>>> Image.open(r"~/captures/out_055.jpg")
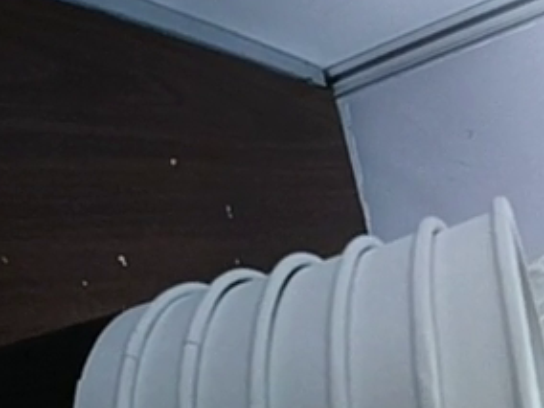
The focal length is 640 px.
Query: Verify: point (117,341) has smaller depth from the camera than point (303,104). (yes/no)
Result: yes
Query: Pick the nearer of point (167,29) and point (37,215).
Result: point (37,215)
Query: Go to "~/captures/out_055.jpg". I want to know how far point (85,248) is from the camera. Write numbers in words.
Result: three hundred thirty-four millimetres
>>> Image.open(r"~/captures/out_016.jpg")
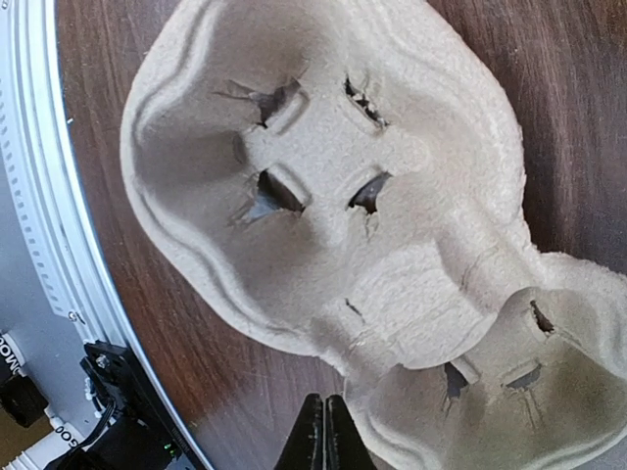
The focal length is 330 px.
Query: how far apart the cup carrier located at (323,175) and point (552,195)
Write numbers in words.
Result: eighty-five millimetres
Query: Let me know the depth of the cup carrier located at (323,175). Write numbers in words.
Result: one hundred twenty millimetres
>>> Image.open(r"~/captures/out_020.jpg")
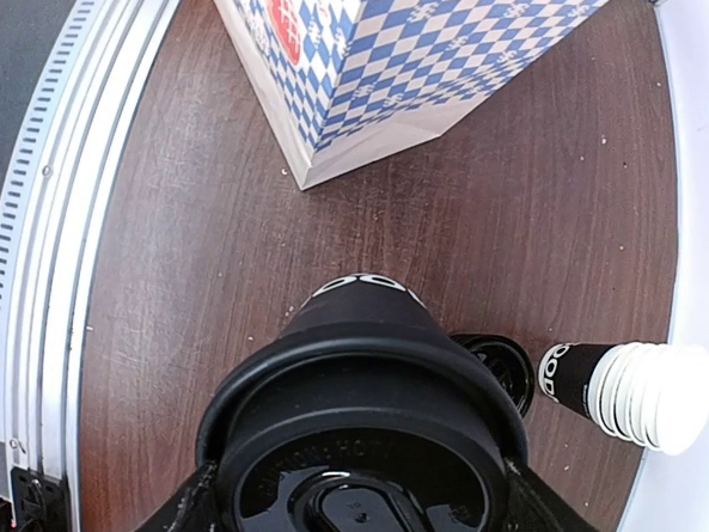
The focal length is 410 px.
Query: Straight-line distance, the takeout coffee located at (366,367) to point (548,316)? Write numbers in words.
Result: three hundred eighty-four millimetres
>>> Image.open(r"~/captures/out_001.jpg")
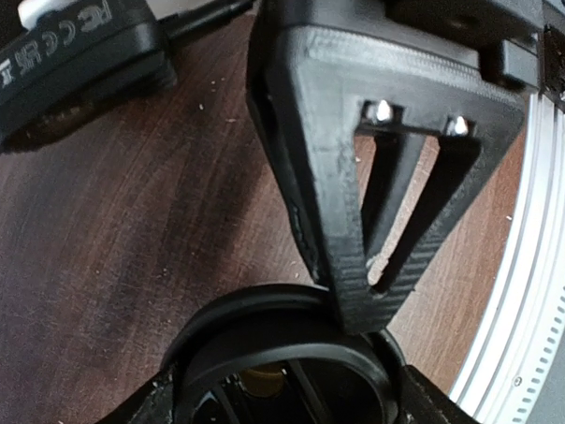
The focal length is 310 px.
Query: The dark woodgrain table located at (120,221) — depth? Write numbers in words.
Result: two hundred one millimetres
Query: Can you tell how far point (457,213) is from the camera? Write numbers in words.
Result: seventy-eight millimetres
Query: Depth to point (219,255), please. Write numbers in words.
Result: two hundred six millimetres
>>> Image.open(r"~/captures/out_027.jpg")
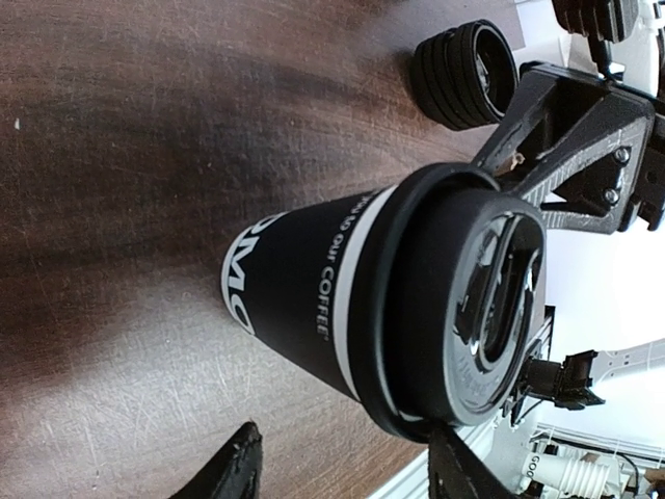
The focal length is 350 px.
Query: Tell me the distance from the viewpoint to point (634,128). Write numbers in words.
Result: ninety-nine millimetres
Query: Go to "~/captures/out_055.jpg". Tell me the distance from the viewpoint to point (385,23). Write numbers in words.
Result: six hundred five millimetres
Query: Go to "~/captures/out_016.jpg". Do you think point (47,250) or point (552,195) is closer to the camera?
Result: point (552,195)
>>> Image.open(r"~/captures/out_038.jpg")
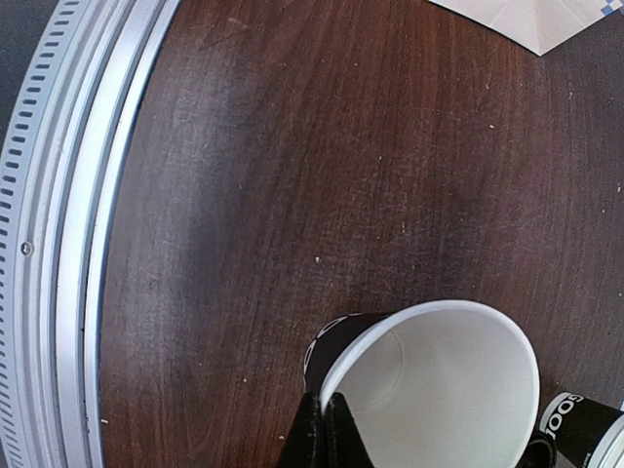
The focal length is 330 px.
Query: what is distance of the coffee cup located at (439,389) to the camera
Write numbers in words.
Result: one hundred thirty-three millimetres
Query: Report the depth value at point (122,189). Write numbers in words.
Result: two hundred ten millimetres
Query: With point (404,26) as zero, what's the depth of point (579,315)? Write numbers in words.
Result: forty-one millimetres
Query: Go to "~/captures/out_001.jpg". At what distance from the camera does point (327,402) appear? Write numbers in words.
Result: ninety-six millimetres
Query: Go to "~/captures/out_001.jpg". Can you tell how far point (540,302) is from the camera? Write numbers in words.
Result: two hundred twenty-three millimetres
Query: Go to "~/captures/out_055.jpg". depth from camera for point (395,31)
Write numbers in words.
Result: six hundred twenty-nine millimetres
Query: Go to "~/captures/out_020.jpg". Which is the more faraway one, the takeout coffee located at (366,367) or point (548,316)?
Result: point (548,316)
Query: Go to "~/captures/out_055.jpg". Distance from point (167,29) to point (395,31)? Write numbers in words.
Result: two hundred seventy-one millimetres
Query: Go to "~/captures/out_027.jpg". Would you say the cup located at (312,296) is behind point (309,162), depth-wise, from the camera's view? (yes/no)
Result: no
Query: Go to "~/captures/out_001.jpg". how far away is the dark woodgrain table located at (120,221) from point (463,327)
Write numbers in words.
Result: two hundred seventy-six millimetres
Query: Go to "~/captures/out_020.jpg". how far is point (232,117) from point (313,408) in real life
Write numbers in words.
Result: three hundred thirty-four millimetres
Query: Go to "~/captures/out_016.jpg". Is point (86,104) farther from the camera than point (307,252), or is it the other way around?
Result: point (86,104)
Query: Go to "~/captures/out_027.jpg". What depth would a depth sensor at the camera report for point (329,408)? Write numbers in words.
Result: two hundred twenty millimetres
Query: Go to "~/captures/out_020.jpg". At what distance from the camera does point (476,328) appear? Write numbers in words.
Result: three hundred eighty-six millimetres
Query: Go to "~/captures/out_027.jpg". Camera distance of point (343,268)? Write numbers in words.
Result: eighty-four millimetres
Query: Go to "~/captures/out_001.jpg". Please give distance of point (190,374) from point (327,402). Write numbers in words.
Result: fifty millimetres
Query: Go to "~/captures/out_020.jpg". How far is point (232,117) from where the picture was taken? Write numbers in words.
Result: three hundred forty-six millimetres
